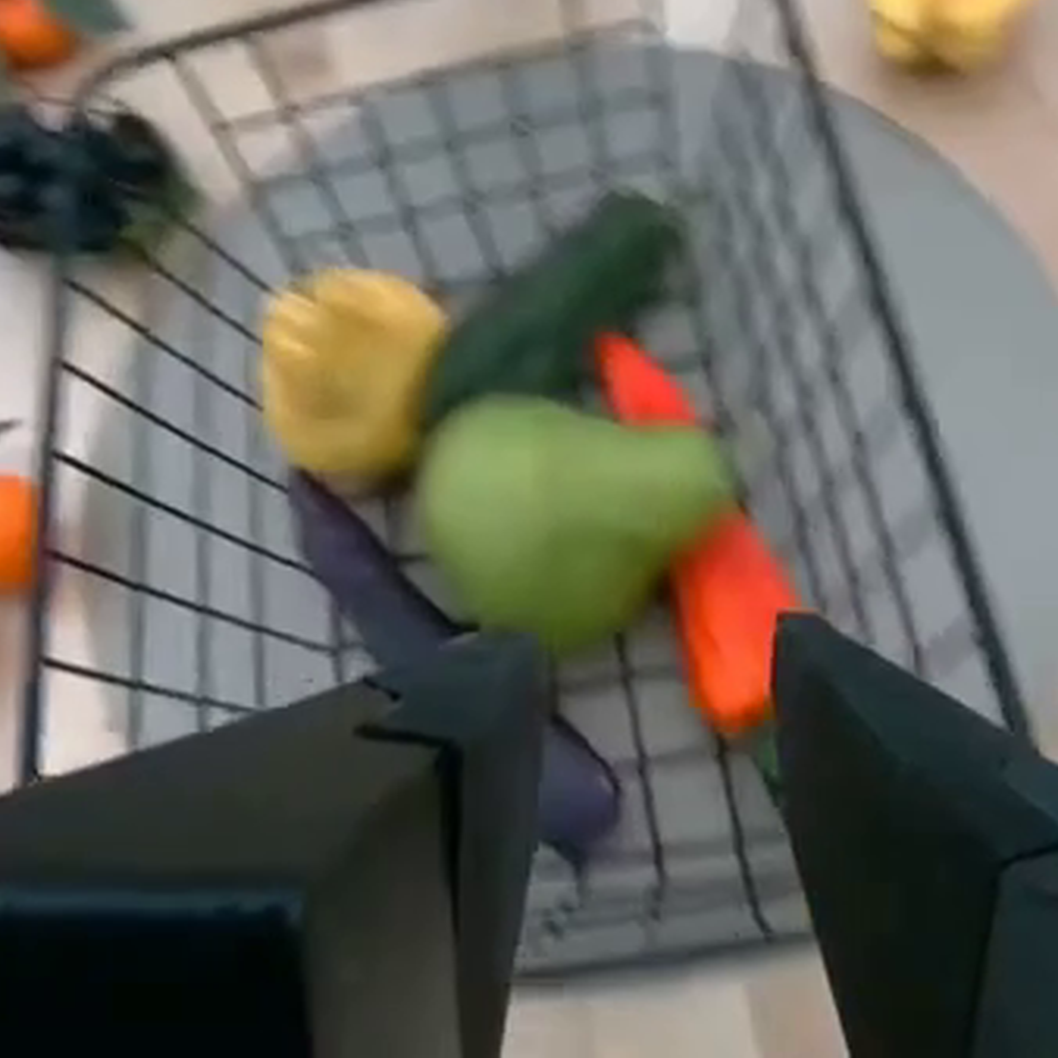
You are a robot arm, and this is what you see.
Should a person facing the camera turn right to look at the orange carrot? no
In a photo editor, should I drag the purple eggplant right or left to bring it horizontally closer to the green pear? right
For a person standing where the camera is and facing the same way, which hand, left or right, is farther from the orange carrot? left
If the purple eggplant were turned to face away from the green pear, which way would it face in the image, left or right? left
